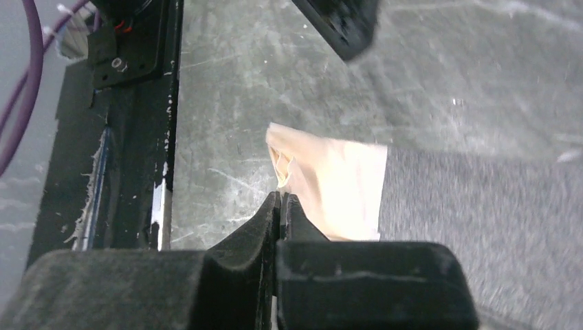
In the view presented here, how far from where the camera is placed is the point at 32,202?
0.25 m

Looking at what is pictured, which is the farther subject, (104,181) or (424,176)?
(104,181)

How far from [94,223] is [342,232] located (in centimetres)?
19.0

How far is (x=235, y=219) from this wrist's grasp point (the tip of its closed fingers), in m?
0.07

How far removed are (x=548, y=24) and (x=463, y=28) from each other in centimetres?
5.0

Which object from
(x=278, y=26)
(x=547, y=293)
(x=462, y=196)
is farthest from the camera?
(x=278, y=26)

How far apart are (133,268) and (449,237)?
6.38 inches

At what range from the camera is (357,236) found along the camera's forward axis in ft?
0.57

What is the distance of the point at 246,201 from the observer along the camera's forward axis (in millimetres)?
204

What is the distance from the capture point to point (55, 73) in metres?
0.31

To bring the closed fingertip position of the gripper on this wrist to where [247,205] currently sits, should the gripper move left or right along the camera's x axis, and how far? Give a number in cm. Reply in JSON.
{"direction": "left", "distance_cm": 2.8}

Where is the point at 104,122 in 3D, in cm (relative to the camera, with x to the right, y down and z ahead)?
(-17.0, -3.7, 26.1)

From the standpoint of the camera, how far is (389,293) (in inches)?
1.22

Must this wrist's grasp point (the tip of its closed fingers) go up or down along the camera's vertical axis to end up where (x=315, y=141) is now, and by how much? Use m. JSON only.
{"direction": "up", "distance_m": 0.033}

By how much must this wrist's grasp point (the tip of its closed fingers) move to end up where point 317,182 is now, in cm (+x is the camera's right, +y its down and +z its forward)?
(1.9, -0.7, 3.8)

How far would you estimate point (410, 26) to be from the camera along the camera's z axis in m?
0.22

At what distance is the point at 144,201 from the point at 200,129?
6.9cm

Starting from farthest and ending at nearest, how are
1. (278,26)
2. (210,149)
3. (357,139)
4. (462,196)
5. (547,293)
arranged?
(278,26) → (210,149) → (357,139) → (462,196) → (547,293)

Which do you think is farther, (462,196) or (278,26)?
(278,26)

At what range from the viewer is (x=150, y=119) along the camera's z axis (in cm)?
25.4

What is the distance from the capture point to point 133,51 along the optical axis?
0.28 m

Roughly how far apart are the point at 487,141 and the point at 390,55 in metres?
0.09

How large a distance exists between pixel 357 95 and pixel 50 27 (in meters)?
0.36

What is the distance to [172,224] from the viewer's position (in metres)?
0.21

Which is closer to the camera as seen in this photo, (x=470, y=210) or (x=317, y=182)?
(x=470, y=210)

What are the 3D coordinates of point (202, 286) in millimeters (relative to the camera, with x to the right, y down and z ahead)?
(-11, 14, 34)

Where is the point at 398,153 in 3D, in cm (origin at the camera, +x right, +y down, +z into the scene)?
(6.4, -0.6, 18.9)
